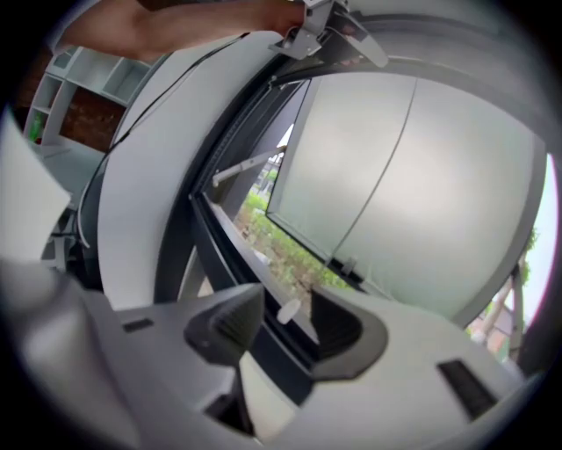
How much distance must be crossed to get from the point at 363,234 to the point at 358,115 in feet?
1.240

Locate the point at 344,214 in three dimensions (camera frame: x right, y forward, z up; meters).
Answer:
(0.192, 0.392, 0.018)

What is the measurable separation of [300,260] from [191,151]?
61.54 inches

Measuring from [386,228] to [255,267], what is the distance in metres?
0.353

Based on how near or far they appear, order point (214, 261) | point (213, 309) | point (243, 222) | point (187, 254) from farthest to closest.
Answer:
point (243, 222)
point (187, 254)
point (214, 261)
point (213, 309)

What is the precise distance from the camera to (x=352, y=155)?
35.9cm

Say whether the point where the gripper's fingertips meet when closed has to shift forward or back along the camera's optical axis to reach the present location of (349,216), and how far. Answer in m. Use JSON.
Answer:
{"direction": "forward", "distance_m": 0.276}

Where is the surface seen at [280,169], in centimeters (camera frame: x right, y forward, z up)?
(-1.1, 51.2, 20.8)

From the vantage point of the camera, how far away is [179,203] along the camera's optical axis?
0.363 meters

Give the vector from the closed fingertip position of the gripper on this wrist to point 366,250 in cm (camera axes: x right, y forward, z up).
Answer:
(25.3, 24.2, -3.4)

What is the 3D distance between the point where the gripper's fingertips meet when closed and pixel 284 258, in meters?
1.710

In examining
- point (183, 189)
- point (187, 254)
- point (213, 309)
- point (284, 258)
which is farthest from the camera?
point (284, 258)

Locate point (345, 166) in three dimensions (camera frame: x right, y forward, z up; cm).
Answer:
(19.7, 37.9, 17.2)

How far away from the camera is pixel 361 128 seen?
326 millimetres

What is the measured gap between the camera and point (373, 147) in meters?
0.312

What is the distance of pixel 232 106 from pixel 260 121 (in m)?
0.106

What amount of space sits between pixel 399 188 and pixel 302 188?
0.323 meters

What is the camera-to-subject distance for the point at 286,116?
450 mm

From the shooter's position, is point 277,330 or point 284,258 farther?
point 284,258

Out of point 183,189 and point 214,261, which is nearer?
point 214,261

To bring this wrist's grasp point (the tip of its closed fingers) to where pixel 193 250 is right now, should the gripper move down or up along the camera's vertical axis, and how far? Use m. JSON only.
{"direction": "down", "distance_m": 0.071}

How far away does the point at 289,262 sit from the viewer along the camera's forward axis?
170.7 cm

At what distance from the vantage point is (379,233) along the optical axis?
32.3 cm

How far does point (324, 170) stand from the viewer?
0.430m

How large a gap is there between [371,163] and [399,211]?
0.159 metres

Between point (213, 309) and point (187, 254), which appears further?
point (187, 254)

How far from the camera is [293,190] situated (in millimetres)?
529
